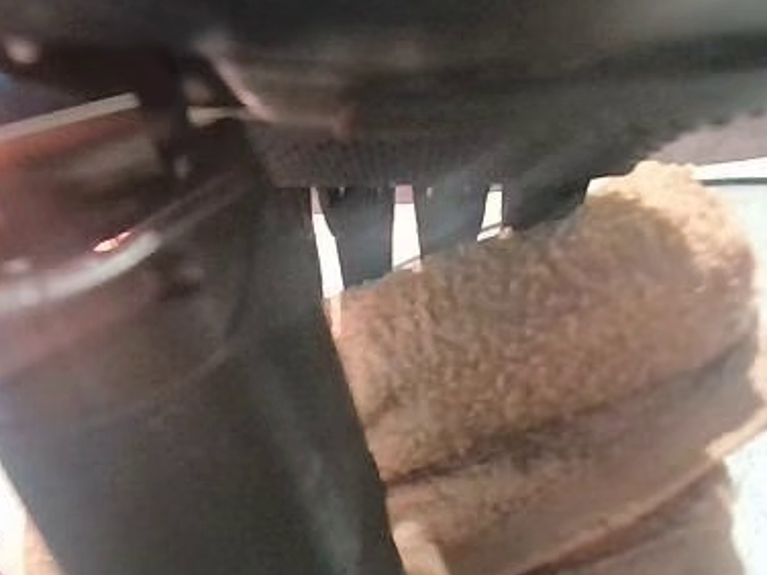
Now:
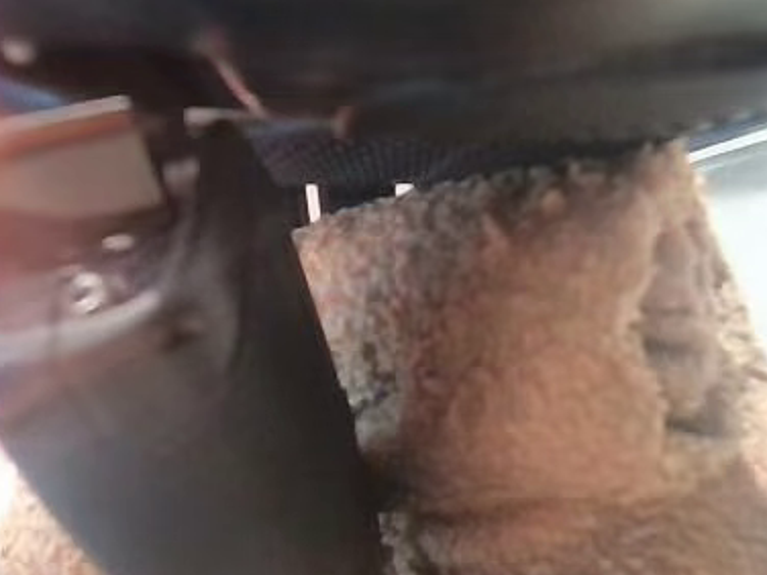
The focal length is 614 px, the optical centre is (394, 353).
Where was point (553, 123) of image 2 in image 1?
on the gripper
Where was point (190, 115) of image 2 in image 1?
on the gripper
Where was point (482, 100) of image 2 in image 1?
on the gripper
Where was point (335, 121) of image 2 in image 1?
on the gripper
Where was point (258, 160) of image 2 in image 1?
on the gripper
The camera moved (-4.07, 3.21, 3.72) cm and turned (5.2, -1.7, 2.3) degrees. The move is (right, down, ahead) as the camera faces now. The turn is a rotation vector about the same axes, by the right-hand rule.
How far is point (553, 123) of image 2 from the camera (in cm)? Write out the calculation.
Match in image 1: it moves with the camera, so can't triangulate
Depth ≈ 6.2 cm
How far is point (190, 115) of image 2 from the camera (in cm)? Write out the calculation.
Match in image 1: it moves with the camera, so can't triangulate
Depth ≈ 5.8 cm
